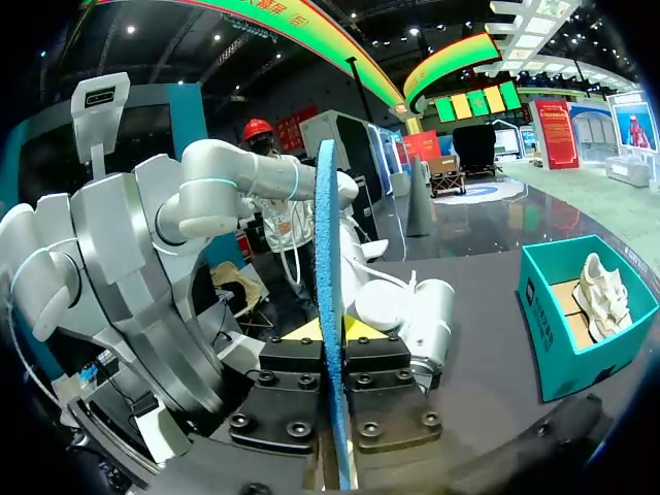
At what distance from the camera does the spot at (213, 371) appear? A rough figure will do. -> Roughly 0.63 m from the viewpoint.
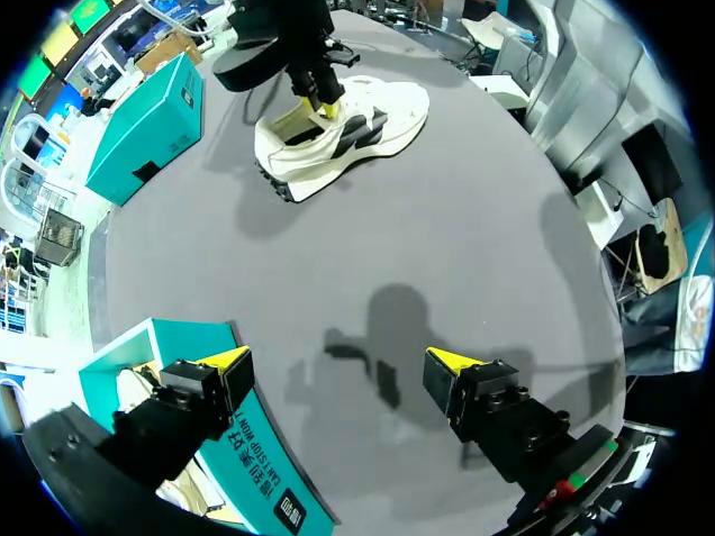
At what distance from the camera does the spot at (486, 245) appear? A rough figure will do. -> Roughly 0.29 m from the viewpoint.
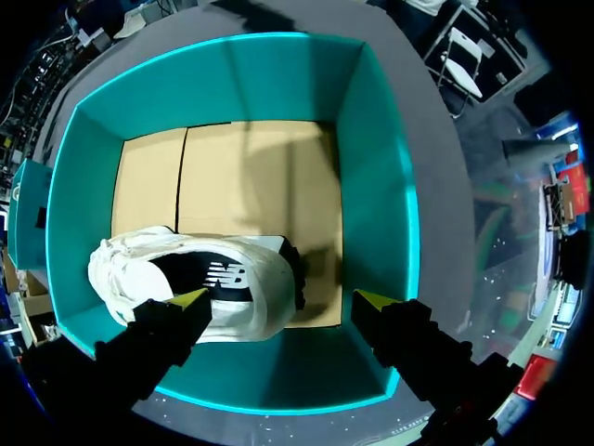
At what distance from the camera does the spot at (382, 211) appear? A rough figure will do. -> Roughly 0.13 m from the viewpoint.
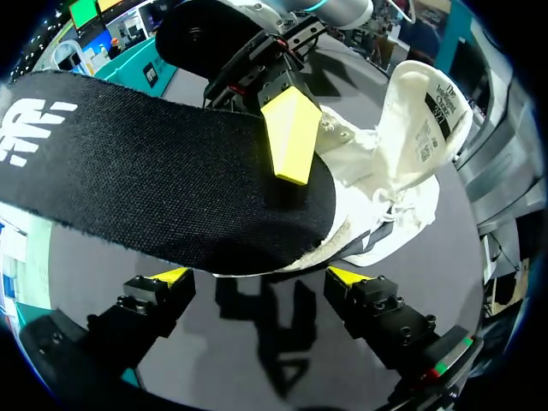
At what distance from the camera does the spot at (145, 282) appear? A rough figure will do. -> Roughly 0.06 m from the viewpoint.
